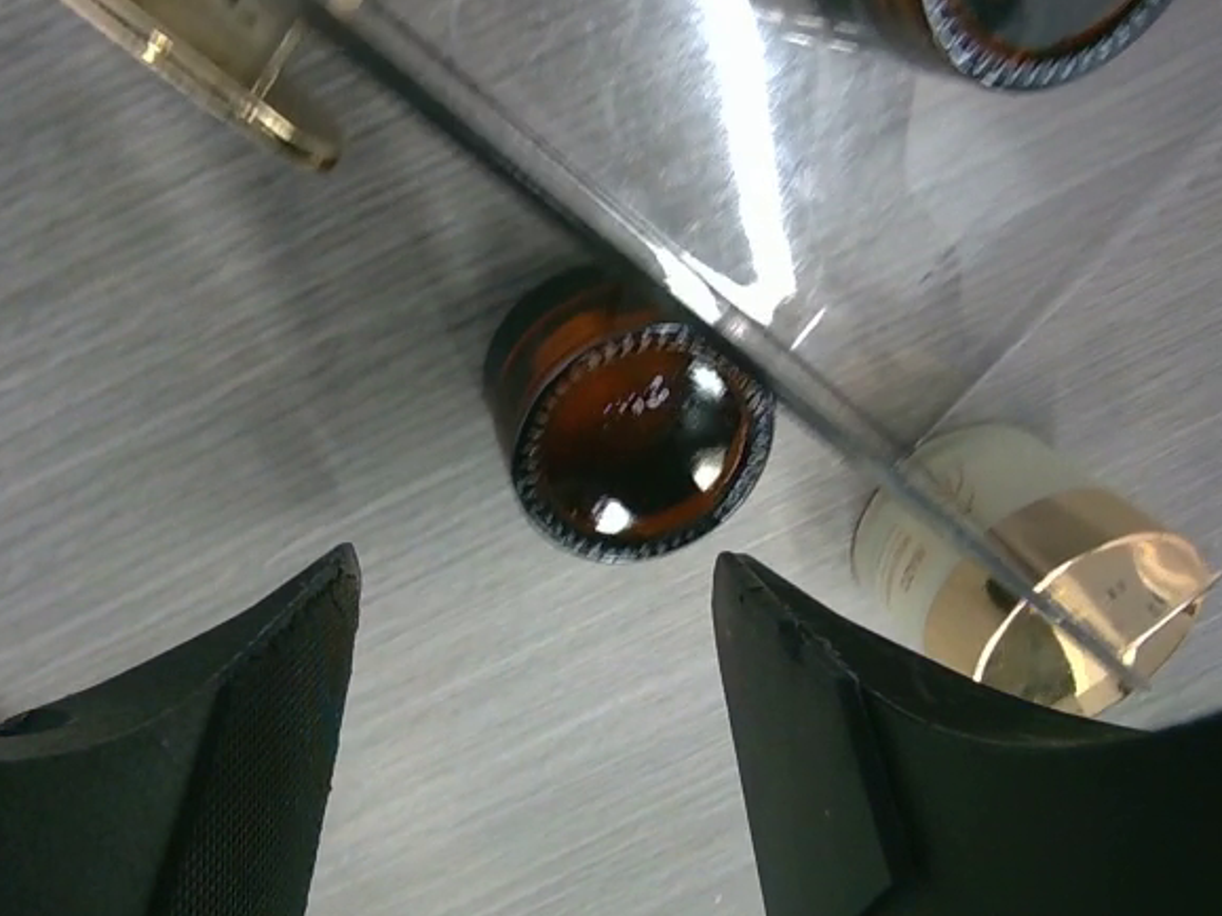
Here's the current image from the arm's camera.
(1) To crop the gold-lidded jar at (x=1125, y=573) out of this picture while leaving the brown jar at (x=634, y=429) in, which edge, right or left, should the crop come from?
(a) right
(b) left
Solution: a
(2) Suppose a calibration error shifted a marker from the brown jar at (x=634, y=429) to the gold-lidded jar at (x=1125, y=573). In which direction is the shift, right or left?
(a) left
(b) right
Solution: b
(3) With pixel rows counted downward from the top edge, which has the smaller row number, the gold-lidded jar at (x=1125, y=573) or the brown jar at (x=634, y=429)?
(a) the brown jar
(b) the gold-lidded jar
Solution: a
